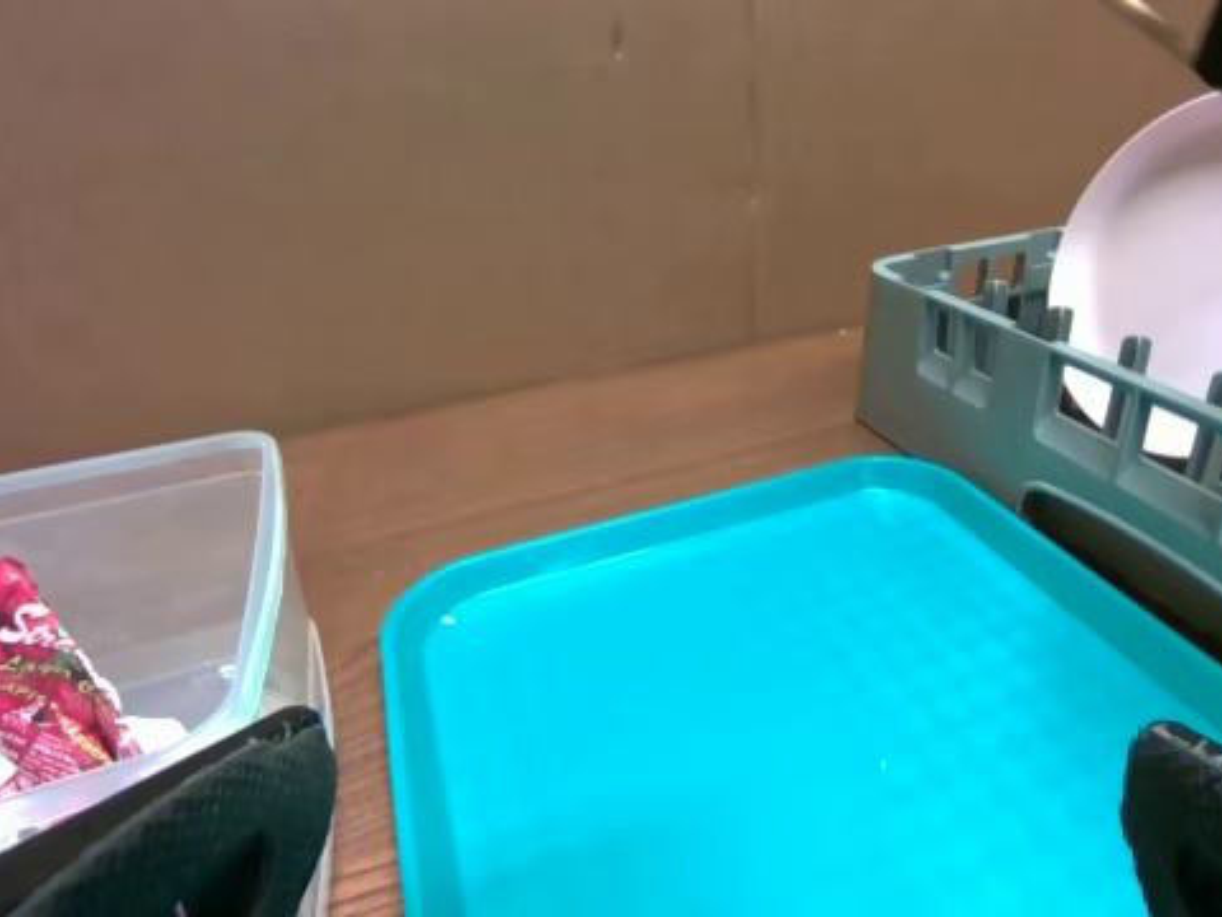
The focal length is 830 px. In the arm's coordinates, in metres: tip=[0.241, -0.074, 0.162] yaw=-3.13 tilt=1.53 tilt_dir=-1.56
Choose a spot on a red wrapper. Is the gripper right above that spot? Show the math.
Red wrapper: at (14, 678)
Spot straight below the gripper: below the picture
Gap right in the picture ≈ -0.216 m
Gap up in the picture ≈ 0.115 m
Picture right, in the arm's axes = (cos(yaw), sin(yaw)) = (cos(-3.13), sin(-3.13)) = (-1.000, -0.012)
Picture up, in the arm's axes = (-sin(yaw), cos(yaw)) = (0.012, -1.000)
Move = gap right × picture right + gap up × picture up = -0.216 × (-1.000, -0.012) + 0.115 × (0.012, -1.000) = (0.217, -0.112) m
New position = tip + move = (0.241, -0.074) + (0.217, -0.112) = (0.458, -0.186) m
Distance to move = √(0.217² + (-0.112)²) = 0.244 m
Lined up (within 0.02 m)? 0.244 ≥ 0.02, so no
